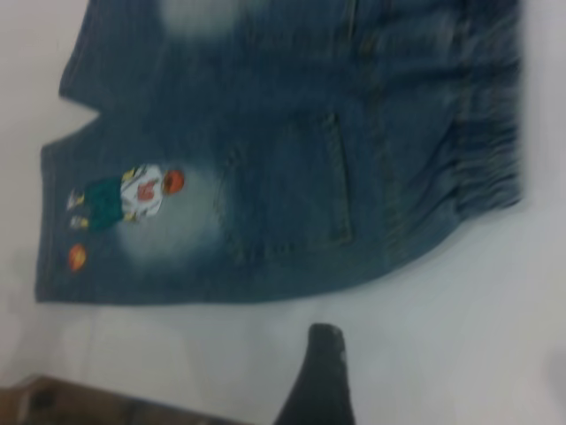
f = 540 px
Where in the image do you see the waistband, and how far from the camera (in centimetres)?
(486, 115), 37.4 cm
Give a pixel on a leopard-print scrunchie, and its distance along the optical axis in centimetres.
not visible
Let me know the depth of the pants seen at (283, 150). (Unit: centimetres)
46.7 cm
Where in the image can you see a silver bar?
can't see any silver bar
